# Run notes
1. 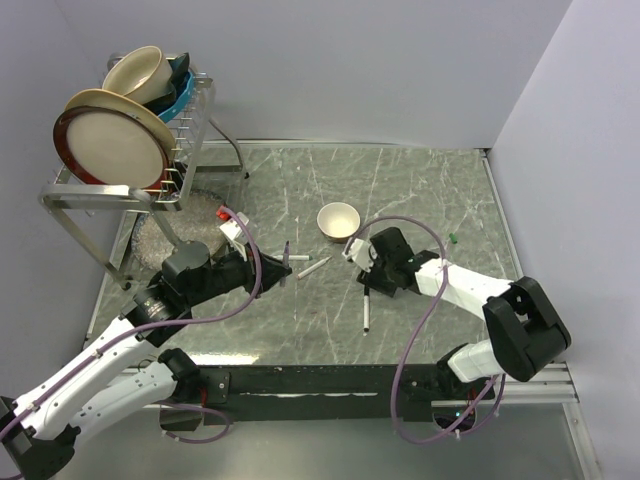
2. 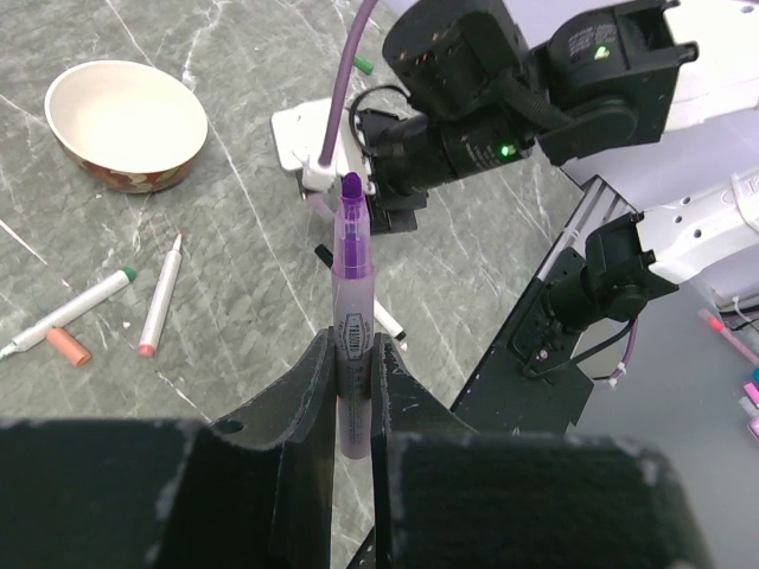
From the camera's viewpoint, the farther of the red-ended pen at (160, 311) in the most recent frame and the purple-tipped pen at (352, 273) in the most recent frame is the red-ended pen.
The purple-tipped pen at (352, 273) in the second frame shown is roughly 10 mm across.
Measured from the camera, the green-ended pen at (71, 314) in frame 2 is 346 mm away.
